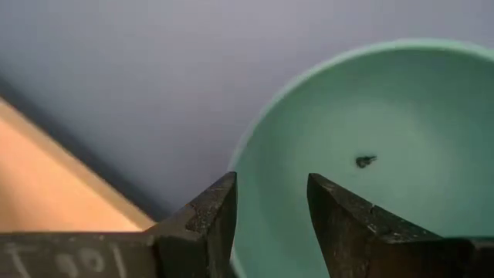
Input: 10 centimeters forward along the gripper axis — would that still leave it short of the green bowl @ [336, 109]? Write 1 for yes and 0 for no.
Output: 0
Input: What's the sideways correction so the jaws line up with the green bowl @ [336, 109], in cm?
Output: Right by 4.7 centimeters
